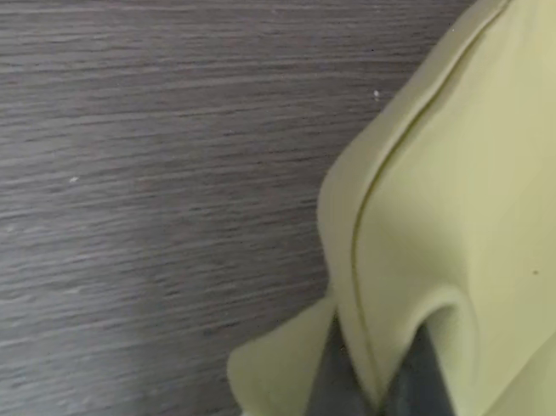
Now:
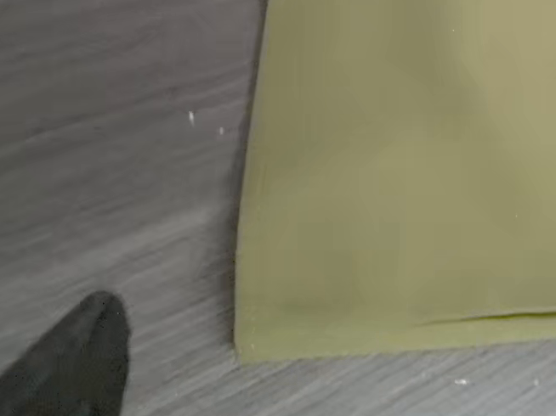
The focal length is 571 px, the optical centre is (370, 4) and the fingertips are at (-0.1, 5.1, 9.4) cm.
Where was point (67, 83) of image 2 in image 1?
[284, 34]
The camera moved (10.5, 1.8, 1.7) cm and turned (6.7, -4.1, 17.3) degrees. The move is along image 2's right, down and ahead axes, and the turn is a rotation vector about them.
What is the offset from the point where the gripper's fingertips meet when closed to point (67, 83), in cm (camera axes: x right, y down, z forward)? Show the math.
In image 1: (284, 34)
Lens distortion: small
Without the rotation = (284, 34) rotated by (-6.7, 4.1, -17.3) degrees = (347, 119)
Disparity in x = 347 - 67 = 280 px
Pixels from centre = 347 - 370 = -23 px
Depth = (focal length × move right - pixels from centre × move ahead) / disparity = (571 × 10.5 - (-23) × 1.7) / 280 = (5995.5 - (-39.1)) / 280 = 6034.6 / 280 = 21.6 cm
Right of the camera ≈ -11.5 cm
Down from the camera ≈ 2.8 cm
Offset = (right, down, depth) - fingertips = (-11.5, 2.8, 21.6) - (-0.1, 5.1, 9.4) = (-11.4, -2.3, 12.2) cm
Would closing now pinch that exact spot? no
